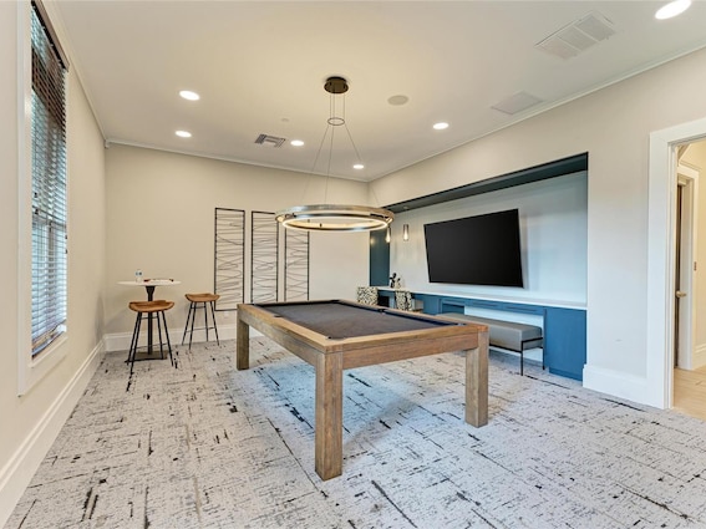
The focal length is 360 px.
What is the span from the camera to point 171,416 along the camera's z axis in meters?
2.73

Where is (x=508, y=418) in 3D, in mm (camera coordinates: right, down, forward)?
(1182, 1173, 2716)

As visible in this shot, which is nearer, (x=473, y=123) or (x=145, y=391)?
(x=145, y=391)

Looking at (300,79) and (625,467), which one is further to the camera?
(300,79)

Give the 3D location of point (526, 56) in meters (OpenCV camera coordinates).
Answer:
(1.39, -1.66, 2.87)

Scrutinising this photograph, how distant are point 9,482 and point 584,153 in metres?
4.70

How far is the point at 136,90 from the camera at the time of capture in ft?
11.3

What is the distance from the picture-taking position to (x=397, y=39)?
264cm

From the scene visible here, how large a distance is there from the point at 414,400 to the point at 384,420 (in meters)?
0.50

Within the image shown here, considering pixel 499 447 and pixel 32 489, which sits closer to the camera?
pixel 32 489

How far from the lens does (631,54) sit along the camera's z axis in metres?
2.83

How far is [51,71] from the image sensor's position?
2452 millimetres

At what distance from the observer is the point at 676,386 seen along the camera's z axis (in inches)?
137

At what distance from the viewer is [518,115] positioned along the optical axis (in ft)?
12.9

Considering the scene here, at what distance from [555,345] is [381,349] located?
99.9 inches

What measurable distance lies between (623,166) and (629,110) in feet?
1.57

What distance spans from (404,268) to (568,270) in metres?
2.97

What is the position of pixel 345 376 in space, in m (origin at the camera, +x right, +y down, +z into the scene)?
(-0.08, 1.19, 3.81)

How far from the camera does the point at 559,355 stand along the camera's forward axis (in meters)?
3.77

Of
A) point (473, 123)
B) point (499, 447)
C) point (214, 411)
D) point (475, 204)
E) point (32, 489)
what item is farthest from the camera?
point (475, 204)

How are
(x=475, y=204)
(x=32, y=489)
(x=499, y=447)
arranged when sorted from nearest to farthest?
(x=32, y=489) → (x=499, y=447) → (x=475, y=204)

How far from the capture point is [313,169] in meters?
6.19

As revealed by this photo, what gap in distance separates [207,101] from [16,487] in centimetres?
336
